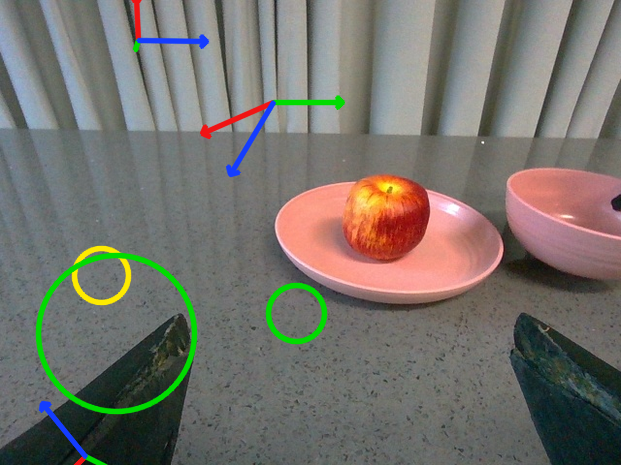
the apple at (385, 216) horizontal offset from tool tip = Right by 4.8cm.
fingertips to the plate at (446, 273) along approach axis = 18.4cm.
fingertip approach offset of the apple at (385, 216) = 18.5cm.
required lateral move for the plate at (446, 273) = Right.
